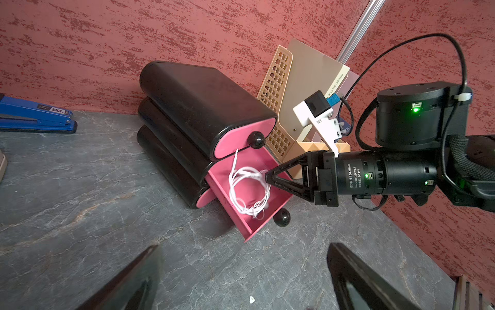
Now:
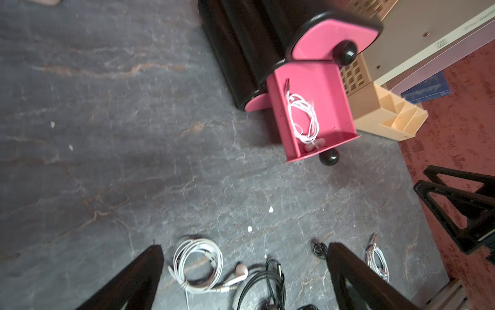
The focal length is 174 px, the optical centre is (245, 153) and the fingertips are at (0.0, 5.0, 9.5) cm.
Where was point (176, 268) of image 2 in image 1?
out of view
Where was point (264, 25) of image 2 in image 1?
[190, 142]
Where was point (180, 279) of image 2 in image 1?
out of view
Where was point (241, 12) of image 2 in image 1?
[169, 136]
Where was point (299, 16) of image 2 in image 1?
[210, 134]
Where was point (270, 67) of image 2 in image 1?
[204, 170]
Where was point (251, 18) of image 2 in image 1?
[178, 139]
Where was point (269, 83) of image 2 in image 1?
[208, 180]
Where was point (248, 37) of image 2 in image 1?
[180, 152]
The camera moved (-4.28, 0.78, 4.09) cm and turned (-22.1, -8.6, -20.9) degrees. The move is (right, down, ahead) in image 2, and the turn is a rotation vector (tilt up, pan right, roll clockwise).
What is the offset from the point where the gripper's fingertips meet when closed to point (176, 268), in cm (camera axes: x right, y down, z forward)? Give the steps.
Match in image 1: out of view, so can't triangulate
Estimated depth ≈ 19.5 cm
Right of the camera ≈ -7.8 cm
Down from the camera ≈ 12.0 cm
From the fingertips = (right, down, depth) − fingertips = (-7.8, 12.0, 19.5) − (0.0, 5.0, 9.5) = (-7.8, 7.0, 10.0) cm
Between the fingers? no
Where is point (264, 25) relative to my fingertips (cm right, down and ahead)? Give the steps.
Match in image 1: (190, 142)
Lens distortion: small, but non-square pixels can throw off triangulation
Estimated depth ≈ 22.1 cm
Right of the camera ≈ 2.4 cm
Down from the camera ≈ -15.1 cm
From the fingertips = (right, down, depth) − fingertips = (2.4, -15.1, 22.1) − (0.0, 5.0, 9.5) = (2.4, -20.1, 12.6) cm
Between the fingers? no
